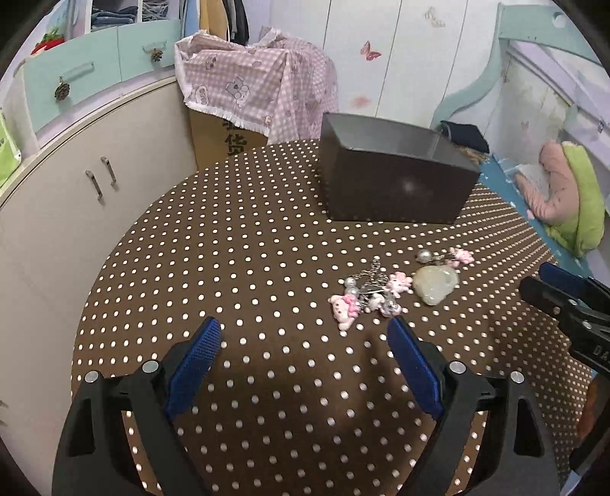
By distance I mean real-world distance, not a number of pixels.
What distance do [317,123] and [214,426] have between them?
120.5cm

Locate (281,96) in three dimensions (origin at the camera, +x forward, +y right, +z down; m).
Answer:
(0.633, -0.079, -0.512)

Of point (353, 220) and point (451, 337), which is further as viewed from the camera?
point (353, 220)

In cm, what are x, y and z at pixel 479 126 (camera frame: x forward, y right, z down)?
(110.4, 118.6, -88.5)

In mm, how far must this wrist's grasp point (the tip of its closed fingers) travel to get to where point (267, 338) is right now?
26

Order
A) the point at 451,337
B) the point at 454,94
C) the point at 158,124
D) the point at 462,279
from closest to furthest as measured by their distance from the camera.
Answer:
1. the point at 451,337
2. the point at 462,279
3. the point at 158,124
4. the point at 454,94

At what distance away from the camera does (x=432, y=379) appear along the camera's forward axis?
64 millimetres

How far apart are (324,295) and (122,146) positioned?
77.4 cm

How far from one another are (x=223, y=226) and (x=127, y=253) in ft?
0.300

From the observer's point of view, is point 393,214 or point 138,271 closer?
point 138,271

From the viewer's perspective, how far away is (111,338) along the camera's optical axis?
113mm

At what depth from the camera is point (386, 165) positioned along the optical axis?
15.9 centimetres

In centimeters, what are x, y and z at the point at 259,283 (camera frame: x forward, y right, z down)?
(15.5, -3.1, 1.8)

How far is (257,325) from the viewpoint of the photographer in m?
0.136

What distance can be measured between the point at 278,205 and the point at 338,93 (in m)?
1.426

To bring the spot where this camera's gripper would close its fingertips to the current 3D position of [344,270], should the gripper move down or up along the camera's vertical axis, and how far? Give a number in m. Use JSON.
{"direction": "up", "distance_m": 0.024}

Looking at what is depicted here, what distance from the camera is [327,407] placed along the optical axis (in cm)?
10.7

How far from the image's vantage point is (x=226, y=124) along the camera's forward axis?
79.8 cm

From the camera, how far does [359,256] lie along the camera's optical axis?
177 mm

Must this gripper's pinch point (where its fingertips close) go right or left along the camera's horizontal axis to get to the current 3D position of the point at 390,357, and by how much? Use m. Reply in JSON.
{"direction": "right", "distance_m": 0.052}

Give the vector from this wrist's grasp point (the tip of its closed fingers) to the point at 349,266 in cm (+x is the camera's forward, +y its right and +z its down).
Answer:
(4.0, 3.2, -2.7)

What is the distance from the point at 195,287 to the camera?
0.148 meters

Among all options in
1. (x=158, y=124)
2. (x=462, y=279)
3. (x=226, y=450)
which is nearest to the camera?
(x=226, y=450)

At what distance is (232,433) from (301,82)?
942mm

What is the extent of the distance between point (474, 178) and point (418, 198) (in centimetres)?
6.3

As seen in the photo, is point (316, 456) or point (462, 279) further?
point (462, 279)

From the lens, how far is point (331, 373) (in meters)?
0.120
